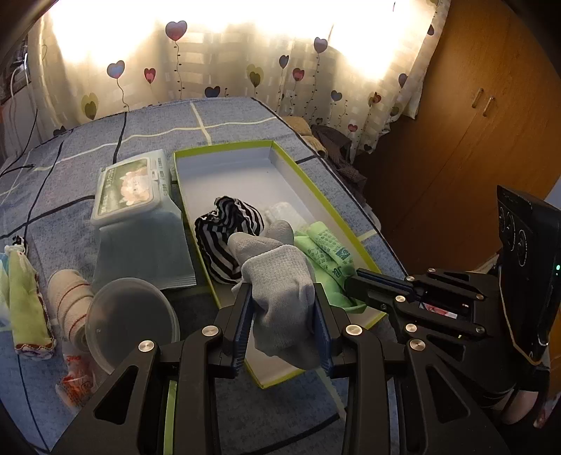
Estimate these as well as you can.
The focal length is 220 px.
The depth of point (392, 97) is 0.634 m.
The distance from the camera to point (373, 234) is 0.270 m.
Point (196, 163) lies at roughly 0.272 m from the camera.
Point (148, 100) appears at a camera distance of 0.407 m.
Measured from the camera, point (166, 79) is 0.424 m away.
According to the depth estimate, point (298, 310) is 0.100 m from the camera.
